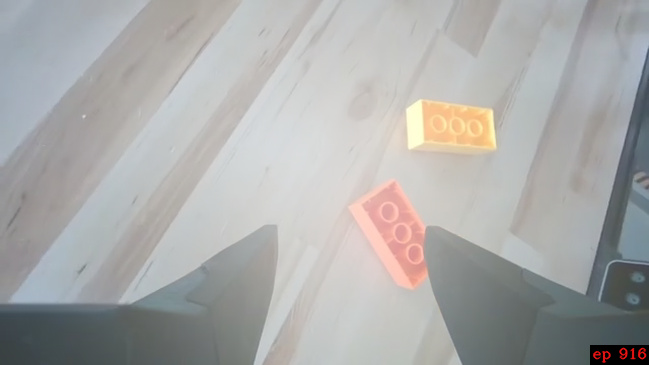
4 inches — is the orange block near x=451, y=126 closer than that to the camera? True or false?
False
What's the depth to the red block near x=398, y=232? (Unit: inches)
That's 8.6 inches.
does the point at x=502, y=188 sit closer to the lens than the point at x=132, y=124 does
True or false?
False
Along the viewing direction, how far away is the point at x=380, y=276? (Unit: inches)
It's roughly 8.9 inches from the lens.
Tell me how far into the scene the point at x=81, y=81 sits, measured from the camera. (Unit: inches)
About 7.4 inches from the camera.
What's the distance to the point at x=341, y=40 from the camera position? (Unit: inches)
9.6 inches, roughly.
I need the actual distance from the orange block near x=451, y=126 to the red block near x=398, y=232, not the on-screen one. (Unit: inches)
3.6 inches or so.
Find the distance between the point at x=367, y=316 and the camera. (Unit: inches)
I'd estimate 8.7 inches.
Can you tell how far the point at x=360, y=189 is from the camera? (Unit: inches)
9.1 inches, roughly.
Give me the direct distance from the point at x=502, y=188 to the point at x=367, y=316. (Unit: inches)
Somewhere around 6.1 inches.
